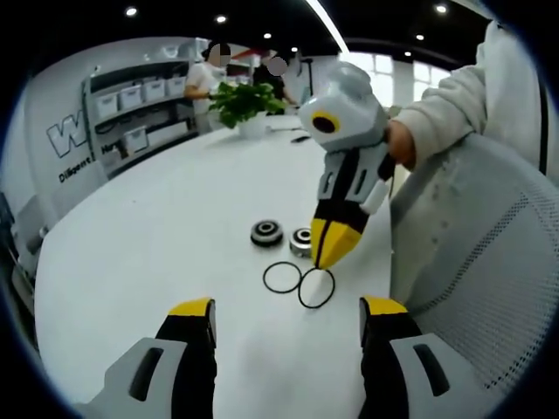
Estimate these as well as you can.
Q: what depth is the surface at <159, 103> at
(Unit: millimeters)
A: 1607
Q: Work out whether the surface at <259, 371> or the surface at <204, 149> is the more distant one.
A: surface at <204, 149>
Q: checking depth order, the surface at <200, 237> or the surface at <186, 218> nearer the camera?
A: surface at <200, 237>
